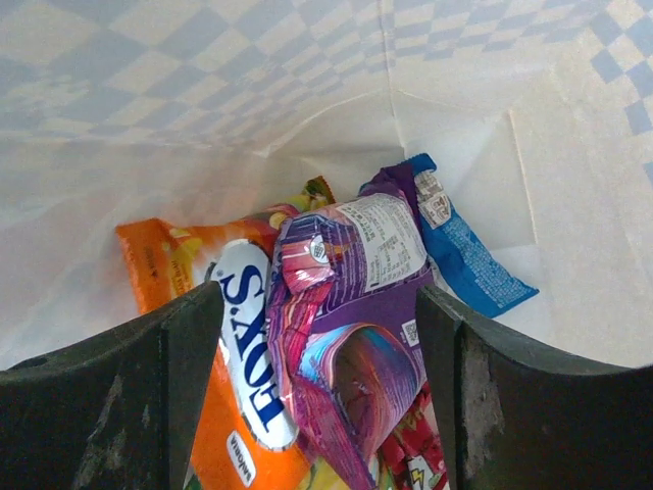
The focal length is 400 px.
Q: Guess how far the orange packet at (168, 271) is from the lens.
A: ~14 centimetres
Q: Tell me the distance from the viewpoint to the spot at pixel (397, 242).
A: ~20 centimetres
Q: Give the pixel coordinates of a purple packet.
A: (347, 306)
